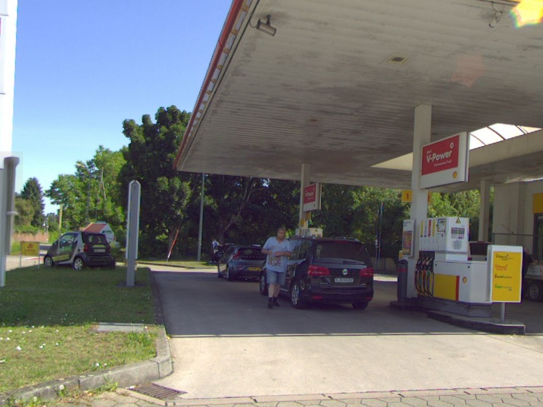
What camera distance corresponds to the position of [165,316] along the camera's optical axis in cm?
876

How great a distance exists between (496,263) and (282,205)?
104ft

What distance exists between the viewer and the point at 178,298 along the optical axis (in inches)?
436

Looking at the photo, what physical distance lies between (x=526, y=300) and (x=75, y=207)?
47451 millimetres

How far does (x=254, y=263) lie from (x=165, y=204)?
1941cm

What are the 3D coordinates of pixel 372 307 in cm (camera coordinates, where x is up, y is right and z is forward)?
(-226, 228, 1110)

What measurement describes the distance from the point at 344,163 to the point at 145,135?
21.4 meters

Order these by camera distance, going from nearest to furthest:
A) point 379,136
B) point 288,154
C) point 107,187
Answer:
1. point 379,136
2. point 288,154
3. point 107,187

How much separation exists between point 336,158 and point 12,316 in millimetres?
15008

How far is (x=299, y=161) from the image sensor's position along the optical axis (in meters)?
21.2

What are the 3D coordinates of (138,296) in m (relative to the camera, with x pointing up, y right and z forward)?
(-1.86, -2.75, 9.99)

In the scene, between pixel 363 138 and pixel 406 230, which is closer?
pixel 406 230

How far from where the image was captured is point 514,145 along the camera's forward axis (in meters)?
17.9

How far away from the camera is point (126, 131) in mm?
38506

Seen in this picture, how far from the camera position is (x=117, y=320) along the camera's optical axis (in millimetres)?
7198

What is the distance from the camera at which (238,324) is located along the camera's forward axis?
8309mm

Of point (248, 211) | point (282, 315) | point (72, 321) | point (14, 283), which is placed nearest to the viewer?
point (72, 321)

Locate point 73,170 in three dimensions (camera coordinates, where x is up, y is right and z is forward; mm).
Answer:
(3745, -23363, 57811)

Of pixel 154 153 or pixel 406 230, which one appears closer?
pixel 406 230

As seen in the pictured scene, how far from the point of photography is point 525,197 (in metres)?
22.3

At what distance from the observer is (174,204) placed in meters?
36.5

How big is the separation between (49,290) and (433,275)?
27.5 ft

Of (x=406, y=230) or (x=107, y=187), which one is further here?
(x=107, y=187)
